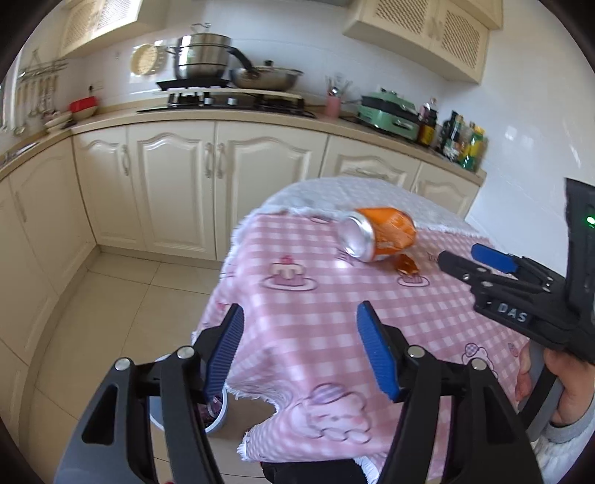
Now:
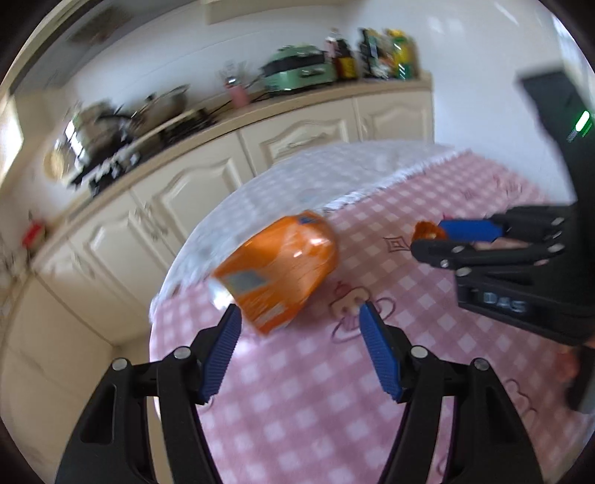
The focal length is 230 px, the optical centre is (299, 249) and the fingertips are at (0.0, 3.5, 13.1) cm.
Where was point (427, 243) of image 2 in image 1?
[455, 259]
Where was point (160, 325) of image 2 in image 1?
[265, 228]
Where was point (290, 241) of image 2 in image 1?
[394, 219]
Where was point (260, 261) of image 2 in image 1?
[376, 221]
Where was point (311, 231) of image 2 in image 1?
[408, 220]
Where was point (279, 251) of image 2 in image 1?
[386, 222]
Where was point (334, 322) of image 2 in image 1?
[398, 276]
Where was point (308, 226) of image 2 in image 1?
[406, 218]
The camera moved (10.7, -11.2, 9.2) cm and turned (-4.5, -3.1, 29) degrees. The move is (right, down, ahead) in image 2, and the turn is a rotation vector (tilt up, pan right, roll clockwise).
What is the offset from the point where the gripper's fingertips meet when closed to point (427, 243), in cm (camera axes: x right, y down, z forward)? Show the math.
In image 1: (455, 259)
Lens distortion: too large to triangulate
Estimated depth ≈ 14.2 cm
Right of the camera ≈ 8.9 cm
Down from the camera ≈ -0.4 cm
Offset = (right, down, depth) - fingertips = (8.9, -0.4, 14.2) - (0.0, 3.5, 13.1) = (8.9, -3.9, 1.1) cm
Between the fingers? no
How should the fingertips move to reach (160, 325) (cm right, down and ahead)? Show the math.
In image 1: (265, 228)
Lens distortion: too large to triangulate
Estimated depth ≈ 20.7 cm
Right of the camera ≈ -15.2 cm
Down from the camera ≈ 8.3 cm
Offset = (right, down, depth) - fingertips = (-15.2, 8.3, 20.7) - (0.0, 3.5, 13.1) = (-15.2, 4.8, 7.6) cm
Between the fingers? no
